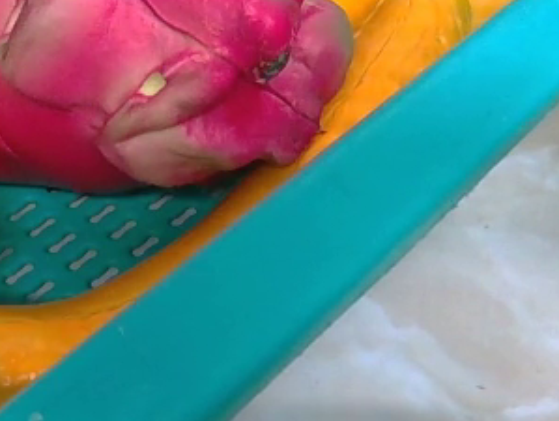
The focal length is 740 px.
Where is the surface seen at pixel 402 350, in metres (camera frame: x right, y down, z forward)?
(0.030, 0.035, 0.188)

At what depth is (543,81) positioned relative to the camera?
103mm

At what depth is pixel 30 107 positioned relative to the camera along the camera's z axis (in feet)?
0.535

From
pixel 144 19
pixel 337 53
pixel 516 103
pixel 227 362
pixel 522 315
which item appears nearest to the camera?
pixel 227 362

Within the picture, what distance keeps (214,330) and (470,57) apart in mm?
55

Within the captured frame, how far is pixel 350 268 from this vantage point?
0.261 feet

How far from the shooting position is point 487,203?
226mm

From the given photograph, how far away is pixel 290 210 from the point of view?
0.084 metres

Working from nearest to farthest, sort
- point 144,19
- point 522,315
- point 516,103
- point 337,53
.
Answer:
point 516,103 < point 144,19 < point 337,53 < point 522,315

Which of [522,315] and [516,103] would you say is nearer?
[516,103]

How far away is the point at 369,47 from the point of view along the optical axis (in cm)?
20.2

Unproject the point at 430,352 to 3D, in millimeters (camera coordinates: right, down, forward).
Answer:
(37, 36, 188)

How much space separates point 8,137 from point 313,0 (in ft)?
0.252

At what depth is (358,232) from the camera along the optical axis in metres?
0.083

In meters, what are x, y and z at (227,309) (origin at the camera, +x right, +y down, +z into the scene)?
(-0.005, 0.010, 0.075)

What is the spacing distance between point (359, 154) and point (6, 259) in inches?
5.06

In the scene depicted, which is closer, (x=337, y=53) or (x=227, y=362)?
(x=227, y=362)

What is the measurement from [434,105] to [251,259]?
3.4 cm

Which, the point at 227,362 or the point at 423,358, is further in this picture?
the point at 423,358

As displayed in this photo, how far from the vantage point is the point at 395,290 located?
20.1 cm

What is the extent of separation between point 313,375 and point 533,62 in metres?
0.100

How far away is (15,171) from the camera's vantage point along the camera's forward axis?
0.185 meters

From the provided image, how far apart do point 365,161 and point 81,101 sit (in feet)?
0.291
